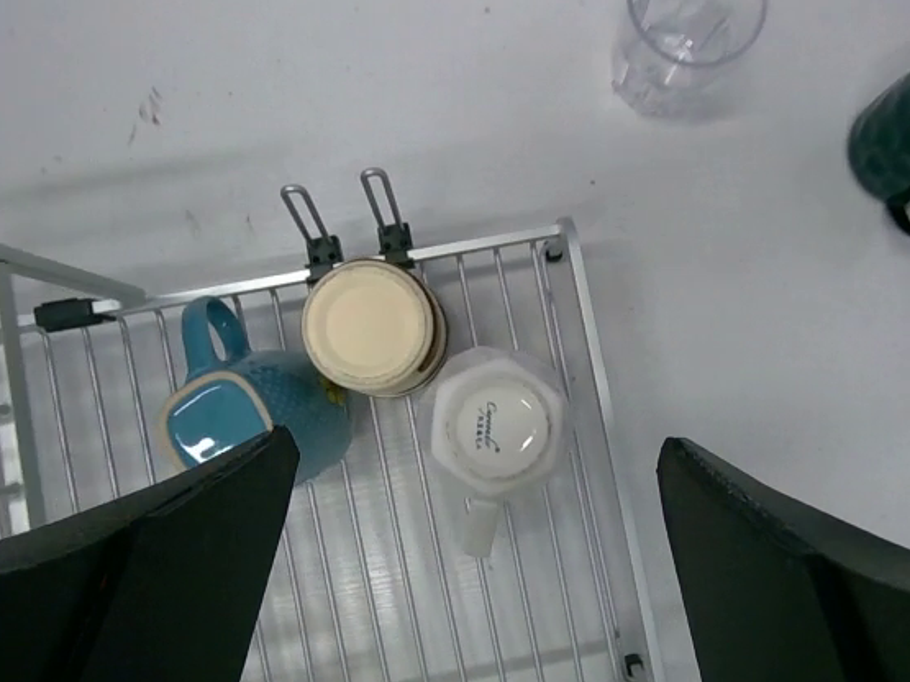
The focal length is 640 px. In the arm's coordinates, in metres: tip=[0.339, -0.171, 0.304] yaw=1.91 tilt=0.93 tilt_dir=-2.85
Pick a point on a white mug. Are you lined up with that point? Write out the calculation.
White mug: at (499, 430)
Spot straight below the gripper: (468, 426)
Error right in the image: about 0.015 m
Error up in the image: about -0.001 m
Image right, in the arm's axes = (cos(yaw), sin(yaw)) = (cos(1.91), sin(1.91)) = (-0.333, 0.943)
Image up, in the arm's axes = (-sin(yaw), cos(yaw)) = (-0.943, -0.333)
Move = error right * image right + error up * image up = 0.015 * (-0.333, 0.943) + (-0.001) * (-0.943, -0.333) = (-0.004, 0.014) m
New position = tip + move = (0.339, -0.171) + (-0.004, 0.014) = (0.335, -0.157) m
Distance to move = sqrt((-0.004)^2 + 0.014^2) = 0.015 m
Lined up (within 0.02 m)? 0.015 < 0.02, so yes
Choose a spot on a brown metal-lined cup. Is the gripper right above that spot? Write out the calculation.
Brown metal-lined cup: at (373, 327)
Spot straight below the gripper: (468, 426)
Error right in the image: about -0.047 m
Error up in the image: about 0.047 m
Image right, in the arm's axes = (cos(yaw), sin(yaw)) = (cos(1.91), sin(1.91)) = (-0.333, 0.943)
Image up, in the arm's axes = (-sin(yaw), cos(yaw)) = (-0.943, -0.333)
Move = error right * image right + error up * image up = -0.047 * (-0.333, 0.943) + 0.047 * (-0.943, -0.333) = (-0.029, -0.060) m
New position = tip + move = (0.339, -0.171) + (-0.029, -0.060) = (0.310, -0.231) m
Distance to move = sqrt((-0.029)^2 + (-0.060)^2) = 0.067 m
Lined up (within 0.02 m)? 0.067 >= 0.02, so no
